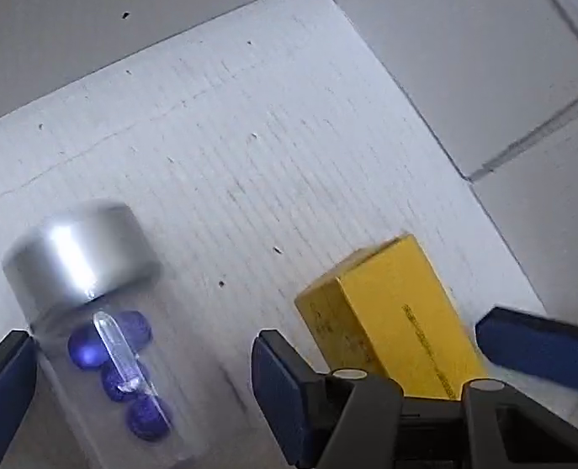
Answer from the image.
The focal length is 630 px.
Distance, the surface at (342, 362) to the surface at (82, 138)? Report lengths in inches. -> Approx. 4.2 in
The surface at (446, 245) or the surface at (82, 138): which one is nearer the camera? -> The surface at (82, 138)
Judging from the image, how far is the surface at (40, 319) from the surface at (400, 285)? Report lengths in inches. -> Approx. 3.9 in
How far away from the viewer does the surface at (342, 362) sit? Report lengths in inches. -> Approx. 7.3 in
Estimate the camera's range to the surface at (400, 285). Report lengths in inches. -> Approx. 7.0 in
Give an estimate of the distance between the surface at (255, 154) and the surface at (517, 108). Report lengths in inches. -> Approx. 3.6 in
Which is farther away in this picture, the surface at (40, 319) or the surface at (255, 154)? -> The surface at (255, 154)
